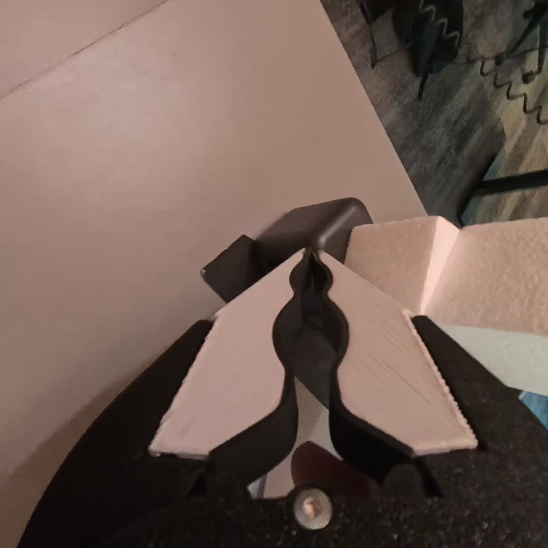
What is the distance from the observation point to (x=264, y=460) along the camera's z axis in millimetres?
70

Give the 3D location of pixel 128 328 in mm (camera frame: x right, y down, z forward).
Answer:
(-69, 28, 178)

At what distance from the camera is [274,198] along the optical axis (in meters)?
0.220

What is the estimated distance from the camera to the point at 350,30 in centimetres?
130.1

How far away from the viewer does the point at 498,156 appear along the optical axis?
1886 millimetres

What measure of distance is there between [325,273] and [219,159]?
0.375ft

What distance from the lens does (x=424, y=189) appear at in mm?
1563

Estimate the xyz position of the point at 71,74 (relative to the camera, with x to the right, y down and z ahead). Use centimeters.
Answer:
(-8.6, -8.6, 16.7)

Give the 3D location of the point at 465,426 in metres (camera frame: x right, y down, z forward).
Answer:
(0.038, 0.031, 0.062)

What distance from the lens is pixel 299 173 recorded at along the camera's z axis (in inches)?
9.05

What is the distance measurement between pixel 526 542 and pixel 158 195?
0.612 ft

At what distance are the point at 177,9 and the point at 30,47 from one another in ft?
0.244

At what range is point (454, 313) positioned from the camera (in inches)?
4.61

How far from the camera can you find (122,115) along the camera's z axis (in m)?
0.177

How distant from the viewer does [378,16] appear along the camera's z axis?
52.83 inches
